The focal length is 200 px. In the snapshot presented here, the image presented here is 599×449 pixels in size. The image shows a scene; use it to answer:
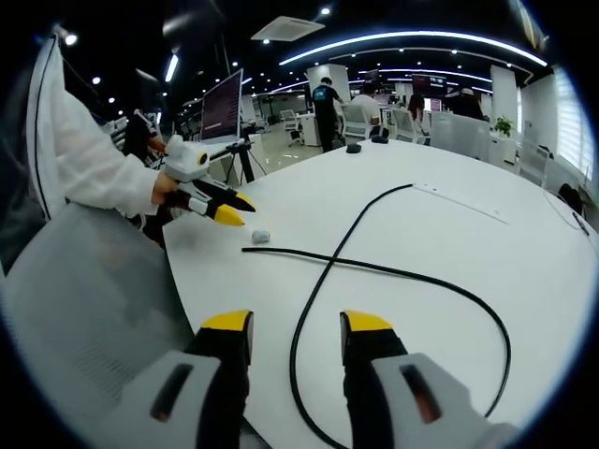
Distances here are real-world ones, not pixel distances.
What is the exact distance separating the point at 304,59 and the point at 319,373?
637.4 centimetres

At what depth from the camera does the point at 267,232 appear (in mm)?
359

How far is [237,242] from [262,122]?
6.161m

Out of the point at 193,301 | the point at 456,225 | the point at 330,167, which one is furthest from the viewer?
the point at 330,167

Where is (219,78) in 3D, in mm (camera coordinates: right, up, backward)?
(-2142, 3923, -3840)

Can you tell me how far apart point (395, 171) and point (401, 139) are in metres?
2.232

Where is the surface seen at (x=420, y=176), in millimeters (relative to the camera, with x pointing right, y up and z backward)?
(378, 154, -522)

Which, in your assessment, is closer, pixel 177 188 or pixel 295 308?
pixel 295 308

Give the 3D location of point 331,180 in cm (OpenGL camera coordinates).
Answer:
(9.4, 13.4, -56.6)

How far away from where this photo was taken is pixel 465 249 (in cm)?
25.5

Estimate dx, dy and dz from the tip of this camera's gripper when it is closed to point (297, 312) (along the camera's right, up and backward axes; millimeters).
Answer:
(-8, -48, -106)

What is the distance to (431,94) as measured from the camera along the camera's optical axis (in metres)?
2.053

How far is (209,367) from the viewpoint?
0.169 feet

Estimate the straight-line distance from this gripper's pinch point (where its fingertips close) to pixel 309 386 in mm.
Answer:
104

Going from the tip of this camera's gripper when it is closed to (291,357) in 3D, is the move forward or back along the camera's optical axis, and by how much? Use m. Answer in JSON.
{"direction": "forward", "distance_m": 0.051}

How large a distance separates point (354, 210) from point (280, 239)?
0.170 meters

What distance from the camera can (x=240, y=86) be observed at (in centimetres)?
47.8

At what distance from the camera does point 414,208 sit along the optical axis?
38.4 cm

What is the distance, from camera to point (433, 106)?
2159 mm

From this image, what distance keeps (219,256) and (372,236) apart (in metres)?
0.280

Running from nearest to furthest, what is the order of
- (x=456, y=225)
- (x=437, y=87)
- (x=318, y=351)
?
(x=318, y=351) < (x=456, y=225) < (x=437, y=87)

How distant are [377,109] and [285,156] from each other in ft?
6.997

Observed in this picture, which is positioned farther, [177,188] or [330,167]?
[330,167]

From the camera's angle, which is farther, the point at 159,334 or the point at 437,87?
the point at 437,87

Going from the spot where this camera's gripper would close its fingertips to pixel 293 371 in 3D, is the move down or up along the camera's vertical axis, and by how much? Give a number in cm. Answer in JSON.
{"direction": "down", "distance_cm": 9.0}

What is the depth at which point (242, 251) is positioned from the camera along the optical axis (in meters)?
0.347

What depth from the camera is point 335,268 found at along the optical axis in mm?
284
